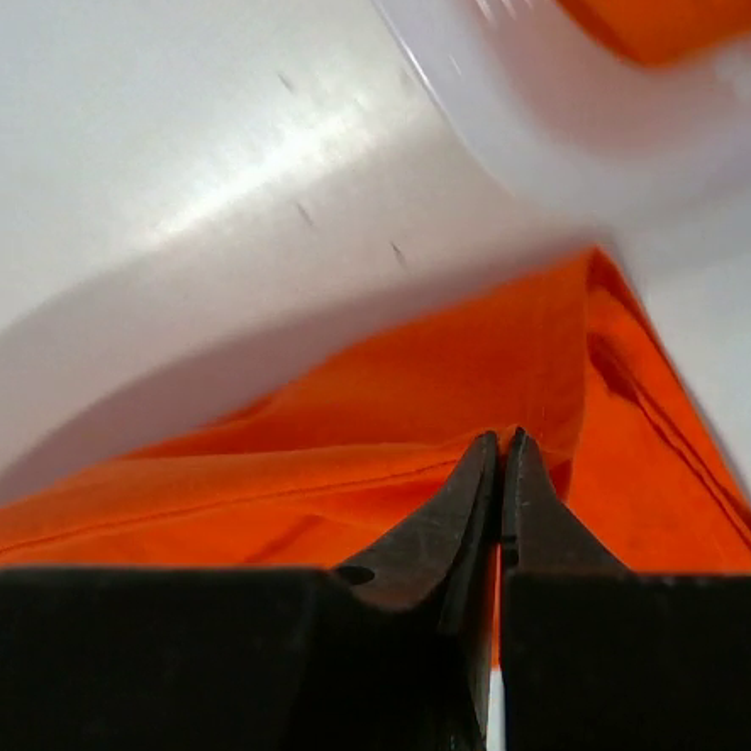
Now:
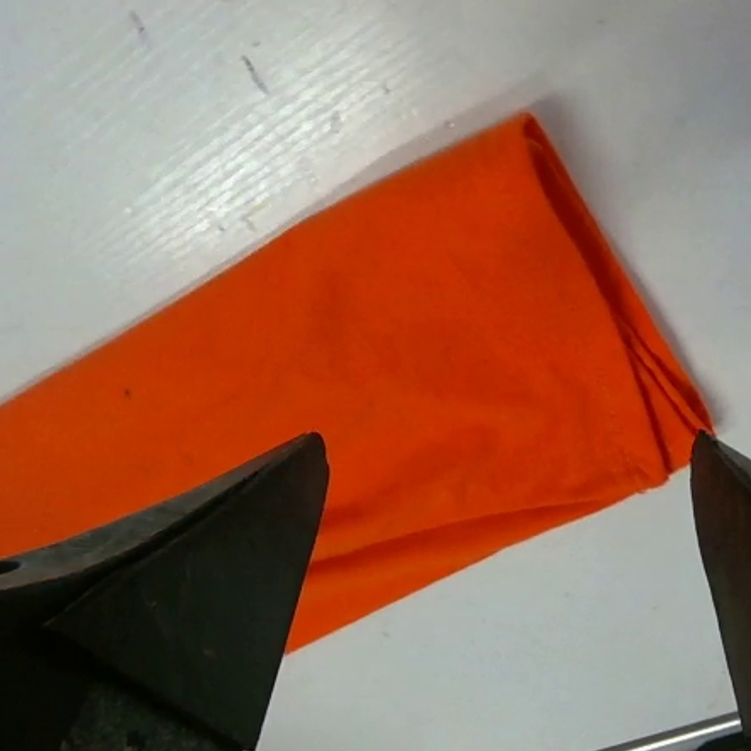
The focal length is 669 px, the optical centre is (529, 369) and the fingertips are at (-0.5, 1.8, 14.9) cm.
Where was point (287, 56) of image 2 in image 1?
[423, 245]
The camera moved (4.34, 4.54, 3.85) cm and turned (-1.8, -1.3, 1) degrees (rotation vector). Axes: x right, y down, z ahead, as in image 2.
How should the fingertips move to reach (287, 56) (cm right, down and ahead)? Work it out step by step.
Same point in image 1: (423, 245)
Lens distortion: small
Corrected for the turn = (423, 245) rotated by (1.8, 1.3, -1) degrees = (436, 225)
Parallax in y = 225 - 56 = 169 px
Pixels from centre = 225 - 369 = -144 px
Depth = (focal length * move down - pixels from centre * move ahead) / parallax = (669 * 4.54 - (-144) * 3.85) / 169 = (3037.26 - (-554.4)) / 169 = 3591.66 / 169 = 21.3 cm
Right of the camera ≈ -7.8 cm
Down from the camera ≈ -10.0 cm
Offset = (right, down, depth) - fingertips = (-7.8, -10.0, 21.3) - (-0.5, 1.8, 14.9) = (-7.3, -11.8, 6.4) cm
Would the fingertips close on that exact spot? no
